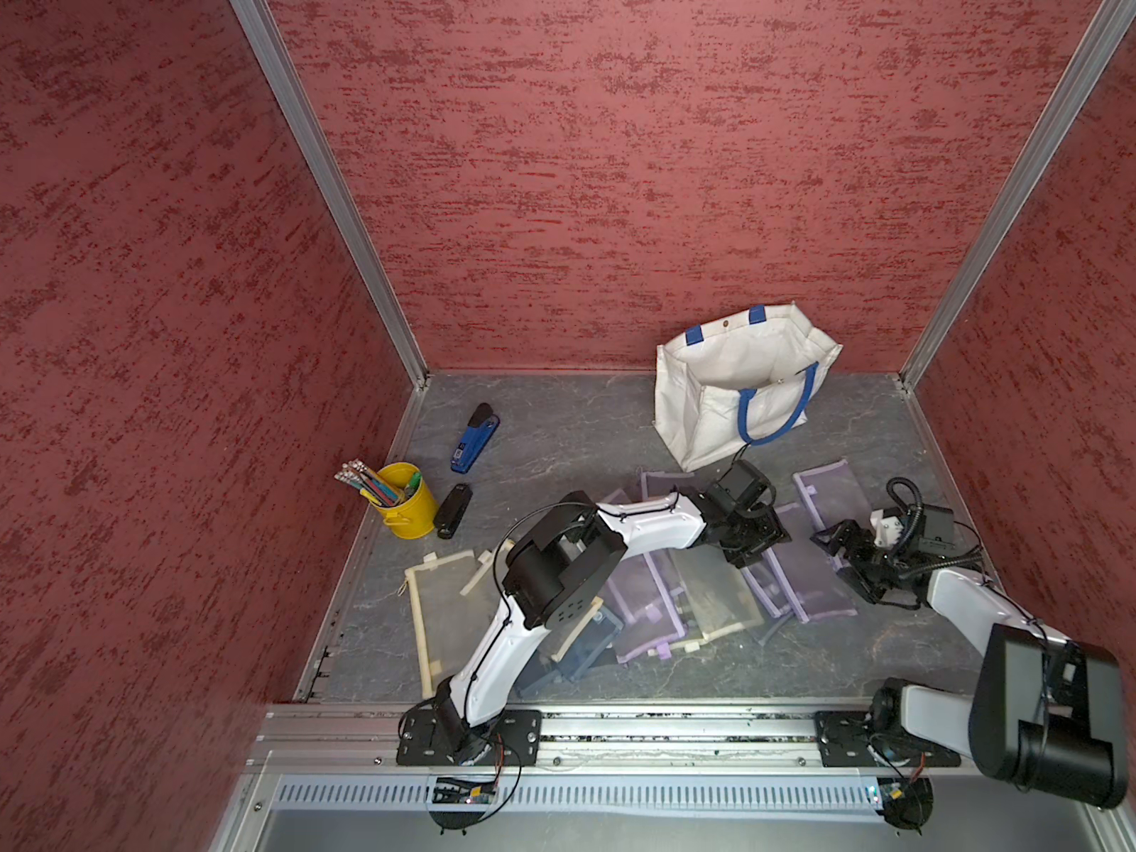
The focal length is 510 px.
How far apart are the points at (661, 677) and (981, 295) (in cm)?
94.5
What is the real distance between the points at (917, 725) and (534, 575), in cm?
49.5
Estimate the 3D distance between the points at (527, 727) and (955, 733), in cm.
56.0
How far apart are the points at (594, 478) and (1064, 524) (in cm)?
80.6
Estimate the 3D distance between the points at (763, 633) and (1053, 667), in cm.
42.9
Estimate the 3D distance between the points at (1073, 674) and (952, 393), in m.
0.769
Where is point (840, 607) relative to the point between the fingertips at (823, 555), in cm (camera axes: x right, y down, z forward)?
2.0, 8.4, -2.2
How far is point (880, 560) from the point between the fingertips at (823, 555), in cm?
13.5
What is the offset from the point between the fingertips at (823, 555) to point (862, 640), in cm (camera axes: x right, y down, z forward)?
4.4, 12.7, -5.6
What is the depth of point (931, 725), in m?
0.591
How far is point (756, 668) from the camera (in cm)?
82.3
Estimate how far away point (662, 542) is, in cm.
65.0
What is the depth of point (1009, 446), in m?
0.941
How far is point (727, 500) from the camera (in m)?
0.762
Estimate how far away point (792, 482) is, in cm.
103.7
